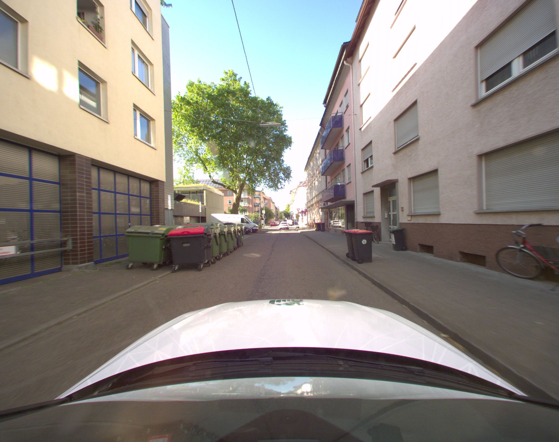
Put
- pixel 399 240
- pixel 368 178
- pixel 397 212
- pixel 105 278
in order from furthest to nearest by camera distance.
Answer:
pixel 368 178 > pixel 397 212 > pixel 399 240 > pixel 105 278

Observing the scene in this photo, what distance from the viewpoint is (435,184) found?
7.09 meters

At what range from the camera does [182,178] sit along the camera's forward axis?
50.7m

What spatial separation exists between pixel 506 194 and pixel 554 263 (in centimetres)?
176

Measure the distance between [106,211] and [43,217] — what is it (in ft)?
6.99

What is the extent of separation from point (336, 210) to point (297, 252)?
46.6 ft

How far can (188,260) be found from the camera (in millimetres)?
6902

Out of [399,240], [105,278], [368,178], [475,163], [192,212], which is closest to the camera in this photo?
[475,163]

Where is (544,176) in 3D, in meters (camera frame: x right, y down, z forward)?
(5.16, -0.84, 4.14)

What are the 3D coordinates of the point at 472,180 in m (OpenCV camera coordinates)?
(4.99, -1.03, 5.52)

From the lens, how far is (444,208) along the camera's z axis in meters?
6.50

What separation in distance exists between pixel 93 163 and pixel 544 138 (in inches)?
486

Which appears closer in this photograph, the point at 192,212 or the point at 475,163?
the point at 475,163

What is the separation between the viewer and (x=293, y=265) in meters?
7.33

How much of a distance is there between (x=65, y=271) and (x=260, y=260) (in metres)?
6.23

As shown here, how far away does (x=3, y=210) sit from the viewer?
5.28m

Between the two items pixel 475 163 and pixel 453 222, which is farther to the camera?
pixel 453 222

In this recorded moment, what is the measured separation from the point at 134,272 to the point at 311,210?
33.8 m

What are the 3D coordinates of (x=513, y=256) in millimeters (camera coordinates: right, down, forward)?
(4901, 773, 4461)

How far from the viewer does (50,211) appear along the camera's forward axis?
635 centimetres

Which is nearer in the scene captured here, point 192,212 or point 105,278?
point 105,278

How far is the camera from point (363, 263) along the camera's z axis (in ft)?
22.3

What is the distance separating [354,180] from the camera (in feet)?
47.2
